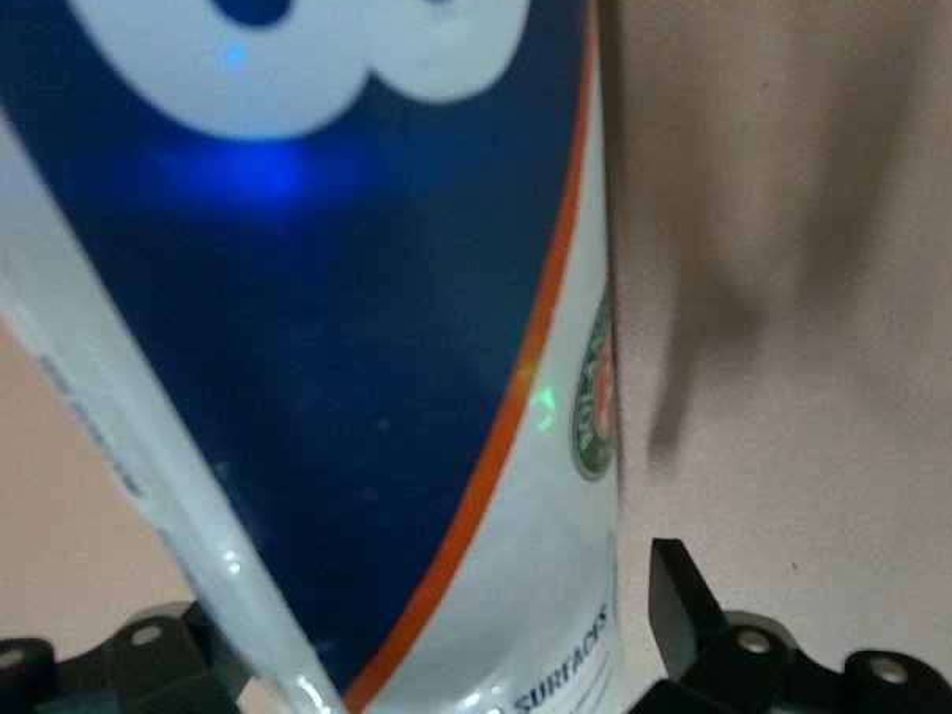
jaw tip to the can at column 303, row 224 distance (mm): 121
